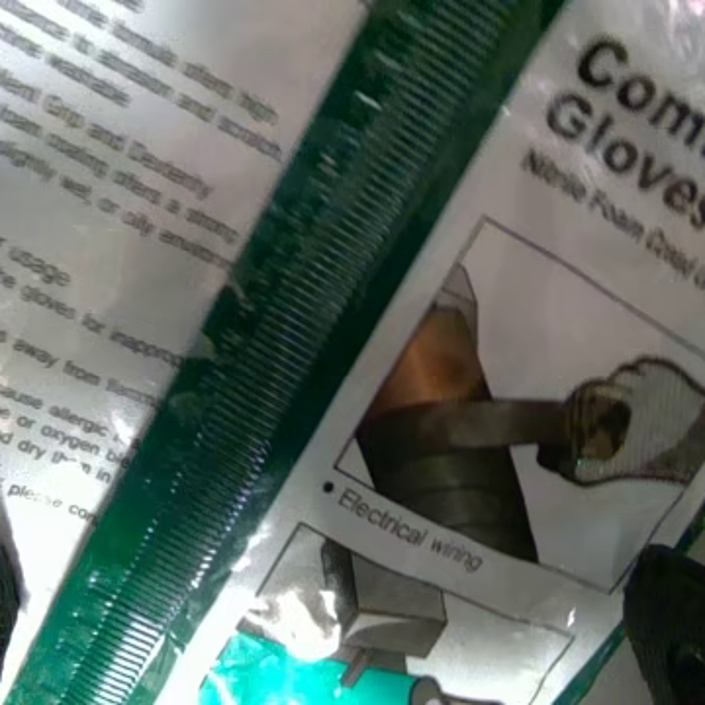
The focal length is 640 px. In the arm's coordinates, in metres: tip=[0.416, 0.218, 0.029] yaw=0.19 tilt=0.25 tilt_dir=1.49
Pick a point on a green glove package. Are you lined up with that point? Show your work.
Green glove package: pixel (308, 306)
Where the gripper would land: (307, 562)
Offset right in the image: about 0.000 m
Offset up in the image: about 0.041 m
Image right, in the arm's axes = (cos(yaw), sin(yaw)) = (cos(0.19), sin(0.19)) = (0.982, 0.189)
Image up, in the arm's axes = (-sin(yaw), cos(yaw)) = (-0.189, 0.982)
Move = offset right * image right + offset up * image up = 0.000 * (0.982, 0.189) + 0.041 * (-0.189, 0.982) = (-0.008, 0.040) m
New position = tip + move = (0.416, 0.218) + (-0.008, 0.040) = (0.408, 0.258) m
Length of the move = sqrt((-0.008)^2 + 0.040^2) = 0.041 m
Lined up (within 0.02 m)? 0.041 >= 0.02, so no
